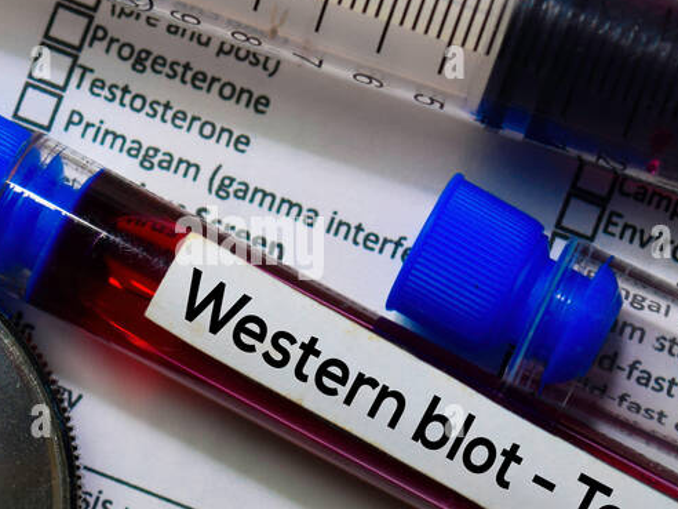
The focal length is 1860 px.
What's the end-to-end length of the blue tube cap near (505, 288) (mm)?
17
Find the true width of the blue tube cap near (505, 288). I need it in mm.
12
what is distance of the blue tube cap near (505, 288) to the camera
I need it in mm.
149
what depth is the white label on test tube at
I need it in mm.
151
